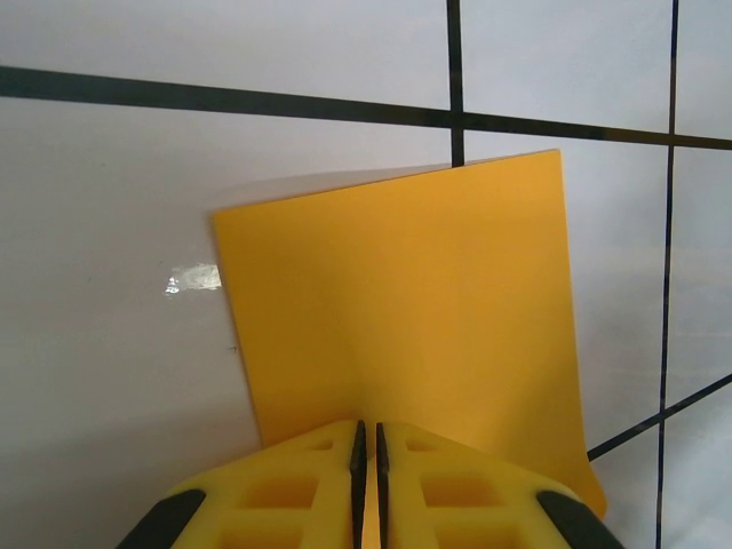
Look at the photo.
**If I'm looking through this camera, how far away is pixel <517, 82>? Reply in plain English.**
That's 0.112m.

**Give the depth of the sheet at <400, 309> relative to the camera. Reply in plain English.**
0.099m, roughly.

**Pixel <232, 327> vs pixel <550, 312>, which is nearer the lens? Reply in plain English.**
Should be pixel <232, 327>.

